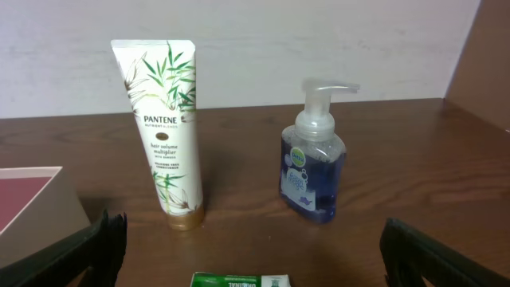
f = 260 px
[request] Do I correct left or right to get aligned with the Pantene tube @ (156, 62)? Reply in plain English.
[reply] Compared with the jaws, the Pantene tube @ (156, 62) is off to the left.
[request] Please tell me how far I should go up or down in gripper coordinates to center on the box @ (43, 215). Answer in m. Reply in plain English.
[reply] The gripper's vertical error to the box @ (43, 215), expressed in its own frame, is 0.089 meters down.
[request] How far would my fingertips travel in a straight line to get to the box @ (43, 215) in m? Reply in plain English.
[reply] Distance from the fingertips to the box @ (43, 215): 0.241 meters.
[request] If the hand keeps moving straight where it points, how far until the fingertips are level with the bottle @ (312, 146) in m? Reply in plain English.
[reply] Along the gripper's pointing direction, the bottle @ (312, 146) lies ahead of the fingertips by 0.178 meters.
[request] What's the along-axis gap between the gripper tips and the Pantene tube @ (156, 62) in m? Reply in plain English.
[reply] The remaining forward travel before the fingers are even with the Pantene tube @ (156, 62) is 0.161 meters.
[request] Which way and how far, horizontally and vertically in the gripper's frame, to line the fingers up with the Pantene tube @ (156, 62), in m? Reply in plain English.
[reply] In the end effector's frame, pointing the fingers straight at the Pantene tube @ (156, 62) calls for a shift of 0.085 meters to the left and 0.041 meters up.
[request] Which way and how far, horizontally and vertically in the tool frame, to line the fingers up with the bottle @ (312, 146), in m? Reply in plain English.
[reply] The sideways and vertical offset from the gripper's axis to the bottle @ (312, 146) is 0.063 meters to the right and 0.047 meters down.
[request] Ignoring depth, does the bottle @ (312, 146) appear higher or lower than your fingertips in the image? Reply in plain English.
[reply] The bottle @ (312, 146) is higher in the image.
